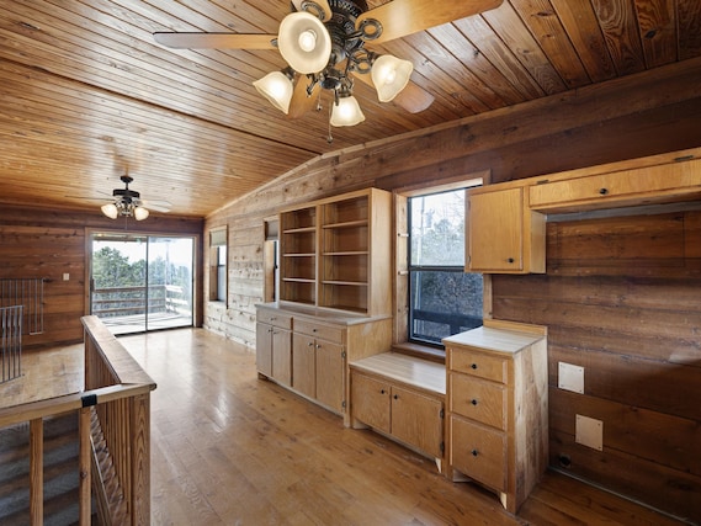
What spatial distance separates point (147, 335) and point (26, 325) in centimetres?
179

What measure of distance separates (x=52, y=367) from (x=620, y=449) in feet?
21.7

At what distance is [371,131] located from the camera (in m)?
3.23

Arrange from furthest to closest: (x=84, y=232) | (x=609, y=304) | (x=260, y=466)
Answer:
(x=84, y=232)
(x=260, y=466)
(x=609, y=304)

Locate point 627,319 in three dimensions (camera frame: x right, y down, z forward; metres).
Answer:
(1.78, 0.36, 1.97)

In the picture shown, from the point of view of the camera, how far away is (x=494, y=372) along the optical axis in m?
1.96

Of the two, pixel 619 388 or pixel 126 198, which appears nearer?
pixel 619 388

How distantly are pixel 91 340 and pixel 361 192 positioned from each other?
2685 mm

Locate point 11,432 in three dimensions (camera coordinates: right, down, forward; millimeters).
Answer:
(-2876, 1449, 2862)

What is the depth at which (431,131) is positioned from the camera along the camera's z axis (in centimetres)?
301

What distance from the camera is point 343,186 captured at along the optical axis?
392cm

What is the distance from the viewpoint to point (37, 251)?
5.99 m

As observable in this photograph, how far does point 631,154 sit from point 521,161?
2.18 feet

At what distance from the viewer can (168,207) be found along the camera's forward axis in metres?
4.55

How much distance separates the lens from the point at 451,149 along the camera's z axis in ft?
9.45

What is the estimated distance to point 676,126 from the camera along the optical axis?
1810 mm

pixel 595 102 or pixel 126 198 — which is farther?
pixel 126 198

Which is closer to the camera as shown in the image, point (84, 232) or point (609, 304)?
point (609, 304)

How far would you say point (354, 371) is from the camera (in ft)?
9.70

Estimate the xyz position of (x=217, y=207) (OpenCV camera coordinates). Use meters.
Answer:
(-2.78, -1.16, 6.86)

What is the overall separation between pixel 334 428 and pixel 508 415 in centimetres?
165

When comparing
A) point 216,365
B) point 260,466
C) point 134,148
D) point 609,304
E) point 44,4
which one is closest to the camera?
point 44,4

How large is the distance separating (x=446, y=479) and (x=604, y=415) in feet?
3.77
